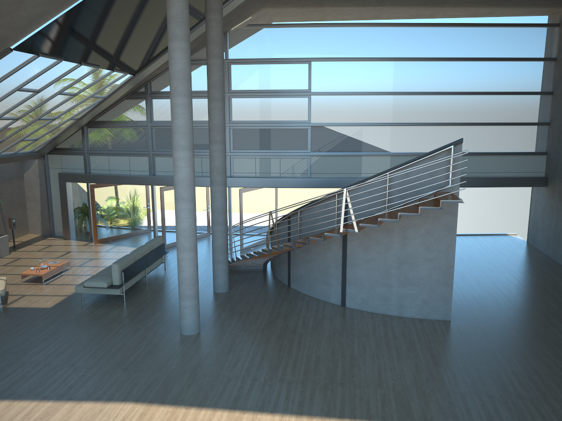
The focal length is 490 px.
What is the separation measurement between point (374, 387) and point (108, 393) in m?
3.96

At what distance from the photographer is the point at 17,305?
10.7 meters

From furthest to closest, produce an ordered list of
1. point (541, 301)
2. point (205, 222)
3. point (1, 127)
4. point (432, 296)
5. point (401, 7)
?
point (205, 222) > point (401, 7) > point (1, 127) > point (541, 301) > point (432, 296)

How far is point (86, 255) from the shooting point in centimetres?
1460

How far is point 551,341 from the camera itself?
29.1 feet

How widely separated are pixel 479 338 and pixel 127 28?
9394 mm

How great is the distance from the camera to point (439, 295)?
9729 millimetres

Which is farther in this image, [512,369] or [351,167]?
[351,167]

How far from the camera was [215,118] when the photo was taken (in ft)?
35.1

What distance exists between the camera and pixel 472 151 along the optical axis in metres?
14.8

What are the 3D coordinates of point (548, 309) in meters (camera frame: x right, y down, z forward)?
(5.70, 2.11, 10.37)

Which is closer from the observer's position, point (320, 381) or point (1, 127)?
point (320, 381)

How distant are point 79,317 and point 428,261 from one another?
7184mm

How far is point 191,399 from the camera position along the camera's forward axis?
23.2 feet

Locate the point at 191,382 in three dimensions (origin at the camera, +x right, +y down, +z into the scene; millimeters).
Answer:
(-1377, 2656, 7512)

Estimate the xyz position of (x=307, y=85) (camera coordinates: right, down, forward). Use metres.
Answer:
(0.77, -3.68, 14.29)

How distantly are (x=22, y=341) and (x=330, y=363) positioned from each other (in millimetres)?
5629

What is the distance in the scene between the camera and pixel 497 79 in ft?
47.2

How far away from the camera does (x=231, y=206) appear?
1517 centimetres

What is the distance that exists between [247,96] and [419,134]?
17.3ft

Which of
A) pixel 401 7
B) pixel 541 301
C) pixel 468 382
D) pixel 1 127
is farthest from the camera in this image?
pixel 401 7

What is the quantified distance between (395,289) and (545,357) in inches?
113
